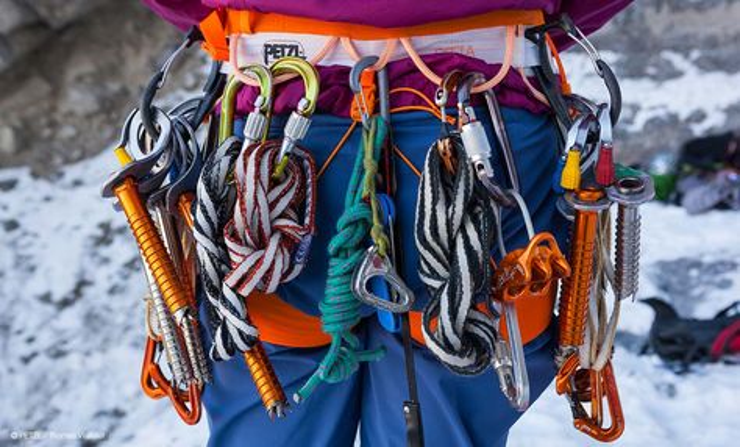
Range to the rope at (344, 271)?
The rope at (344, 271) sits about 112.0 centimetres away.

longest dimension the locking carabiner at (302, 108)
About 10.8 centimetres, I think.

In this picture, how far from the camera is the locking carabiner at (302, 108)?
The camera is 112.0 centimetres from the locking carabiner at (302, 108).

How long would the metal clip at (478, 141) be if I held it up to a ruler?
11.7 centimetres, roughly.

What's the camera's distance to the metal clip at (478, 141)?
It's 109.9 centimetres away.

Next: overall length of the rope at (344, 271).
Around 24.6 centimetres long.

